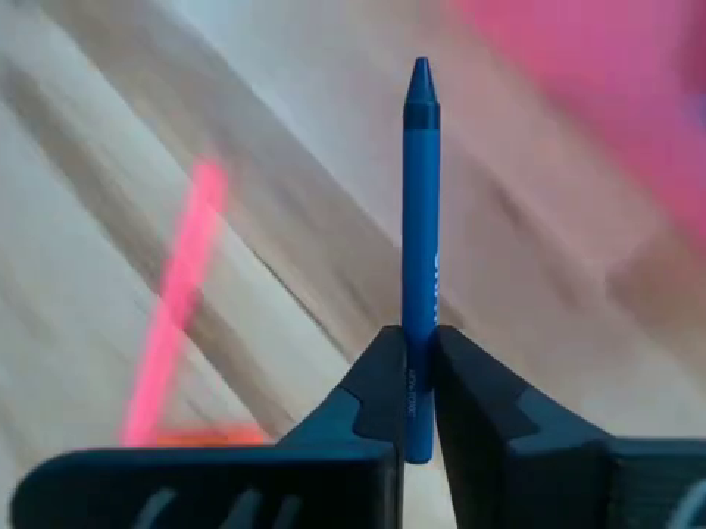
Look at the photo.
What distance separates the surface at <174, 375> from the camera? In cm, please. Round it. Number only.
20

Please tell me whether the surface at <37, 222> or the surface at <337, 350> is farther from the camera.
surface at <37, 222>

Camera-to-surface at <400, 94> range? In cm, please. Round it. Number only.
18

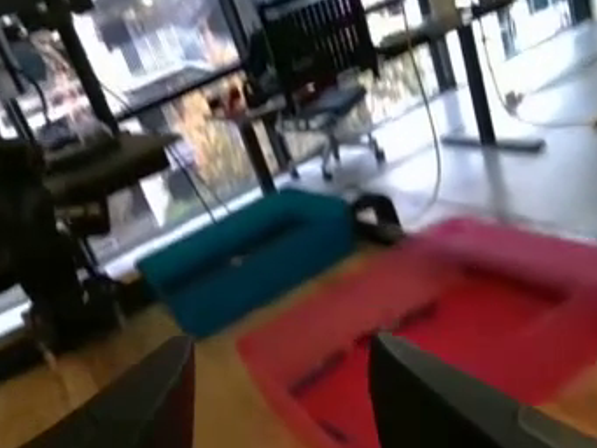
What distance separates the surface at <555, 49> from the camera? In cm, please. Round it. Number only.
487

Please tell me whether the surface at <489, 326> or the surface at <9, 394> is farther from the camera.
surface at <9, 394>

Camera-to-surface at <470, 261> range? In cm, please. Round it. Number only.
58

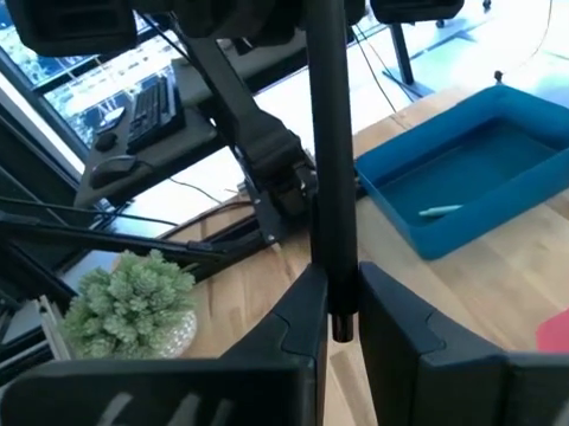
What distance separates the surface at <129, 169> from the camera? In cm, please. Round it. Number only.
87

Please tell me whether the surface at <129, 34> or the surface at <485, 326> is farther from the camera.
surface at <485, 326>

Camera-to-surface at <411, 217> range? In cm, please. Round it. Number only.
52

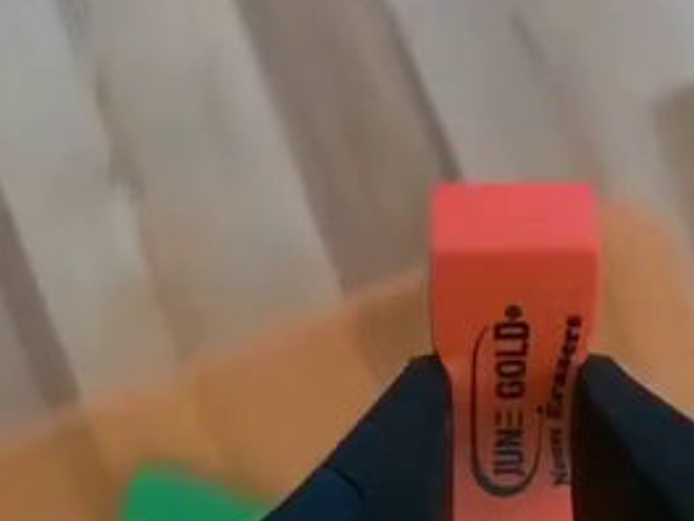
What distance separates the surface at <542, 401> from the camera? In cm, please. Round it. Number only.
10

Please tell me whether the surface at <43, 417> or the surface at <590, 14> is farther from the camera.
surface at <43, 417>

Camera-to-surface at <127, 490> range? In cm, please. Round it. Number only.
27

